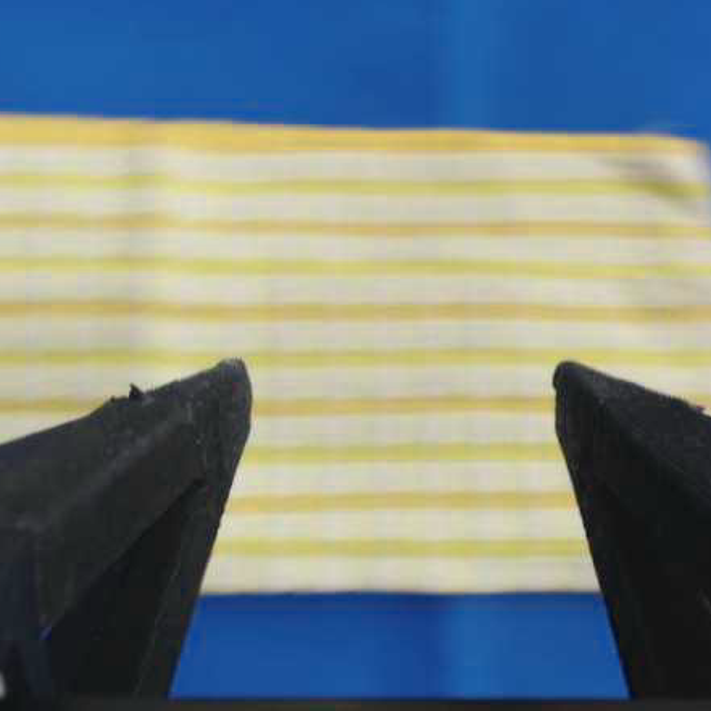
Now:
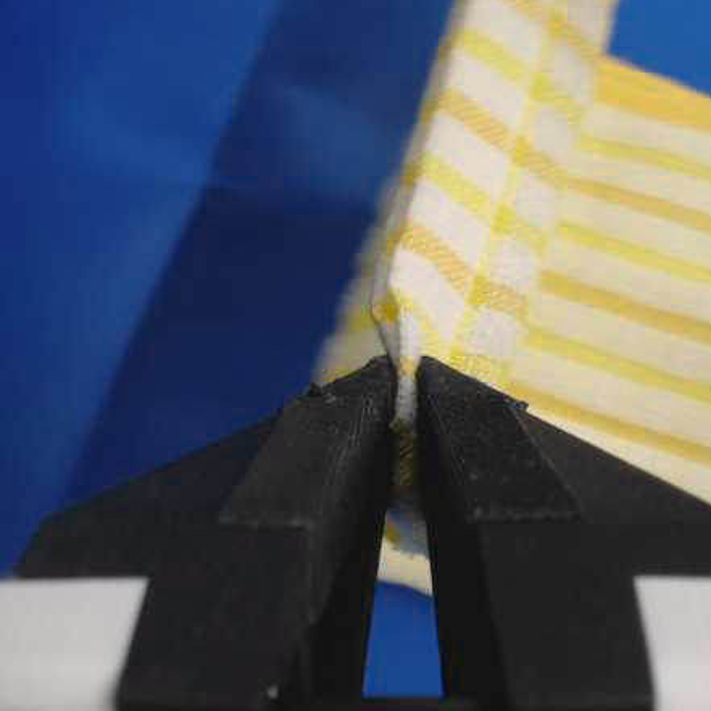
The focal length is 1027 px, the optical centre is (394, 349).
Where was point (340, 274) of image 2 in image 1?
out of view
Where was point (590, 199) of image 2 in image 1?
out of view
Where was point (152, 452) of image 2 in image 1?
out of view
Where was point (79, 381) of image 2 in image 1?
out of view
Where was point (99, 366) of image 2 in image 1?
out of view
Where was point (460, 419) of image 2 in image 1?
on the gripper
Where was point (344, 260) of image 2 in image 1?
out of view
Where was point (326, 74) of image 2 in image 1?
out of view
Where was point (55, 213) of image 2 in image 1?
out of view
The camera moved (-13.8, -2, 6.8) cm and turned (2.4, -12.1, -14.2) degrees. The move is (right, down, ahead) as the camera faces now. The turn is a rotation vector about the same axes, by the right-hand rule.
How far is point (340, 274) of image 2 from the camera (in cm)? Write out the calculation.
In image 1: out of view, so can't triangulate
Depth ≈ 23.5 cm
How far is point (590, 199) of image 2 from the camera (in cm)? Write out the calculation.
In image 1: out of view, so can't triangulate
Depth ≈ 23.7 cm
